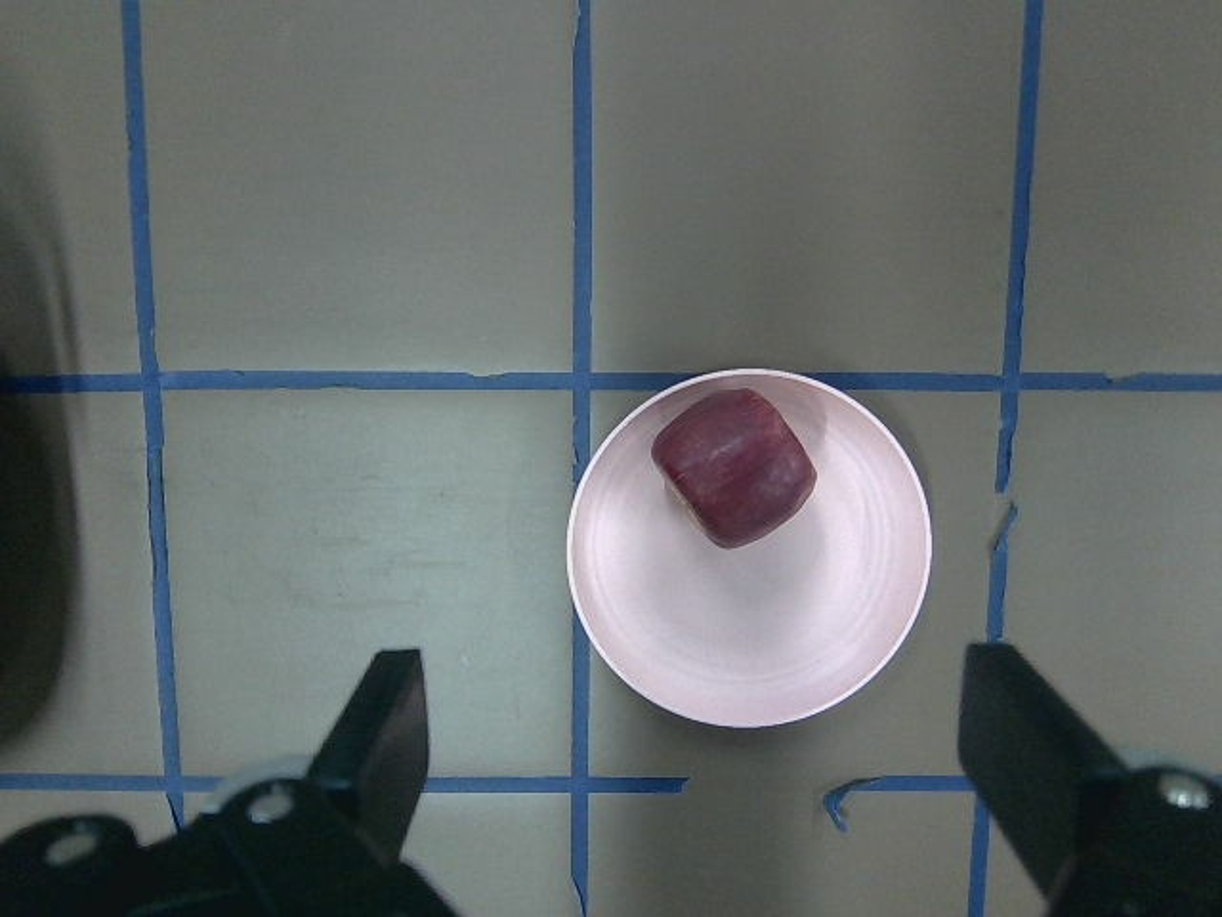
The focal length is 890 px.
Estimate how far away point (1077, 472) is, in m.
0.50
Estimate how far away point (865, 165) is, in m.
0.48
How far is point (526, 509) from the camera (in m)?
0.50
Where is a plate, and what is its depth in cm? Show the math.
Location: (753, 635)
Endpoints: (620, 676), (877, 419)
Apparent size = sqrt((877 - 620)**2 + (676 - 419)**2) = 363 px
Actual size ~ 19.7 cm
Distance = focal length * actual size / apparent size = 890 * 19.7 / 363 = 48.3 cm
